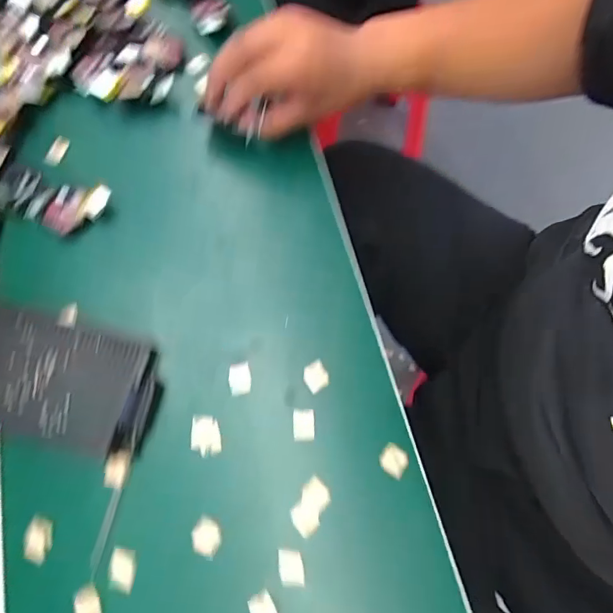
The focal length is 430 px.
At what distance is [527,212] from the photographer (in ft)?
2.261

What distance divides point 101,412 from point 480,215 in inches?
17.96

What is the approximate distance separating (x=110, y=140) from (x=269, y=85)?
16.2 cm

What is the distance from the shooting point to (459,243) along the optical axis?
538 mm

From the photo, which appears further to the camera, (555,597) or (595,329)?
(555,597)

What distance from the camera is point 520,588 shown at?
0.407m

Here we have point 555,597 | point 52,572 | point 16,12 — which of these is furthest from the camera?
point 16,12

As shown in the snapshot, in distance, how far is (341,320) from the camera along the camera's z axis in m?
0.353

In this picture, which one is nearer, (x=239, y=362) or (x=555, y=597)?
(x=239, y=362)

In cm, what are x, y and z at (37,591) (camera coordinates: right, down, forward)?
(-18.2, 19.3, 29.4)

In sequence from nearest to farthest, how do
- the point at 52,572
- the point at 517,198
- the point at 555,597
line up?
the point at 52,572 < the point at 555,597 < the point at 517,198

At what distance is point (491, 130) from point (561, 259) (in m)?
0.267

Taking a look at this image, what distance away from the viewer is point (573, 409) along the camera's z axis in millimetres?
302

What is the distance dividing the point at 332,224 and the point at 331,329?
9.6 cm

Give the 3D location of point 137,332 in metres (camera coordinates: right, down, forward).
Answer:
(-0.135, 0.021, 0.346)

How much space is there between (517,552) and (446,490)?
80mm

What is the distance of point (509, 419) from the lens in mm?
453

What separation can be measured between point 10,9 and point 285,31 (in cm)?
31.0

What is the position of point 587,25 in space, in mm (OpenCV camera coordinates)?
(225, -225, 346)

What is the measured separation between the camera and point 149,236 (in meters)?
0.376

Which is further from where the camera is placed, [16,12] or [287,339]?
[16,12]

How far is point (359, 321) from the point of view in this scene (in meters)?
0.352

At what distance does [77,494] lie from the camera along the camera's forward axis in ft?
1.009
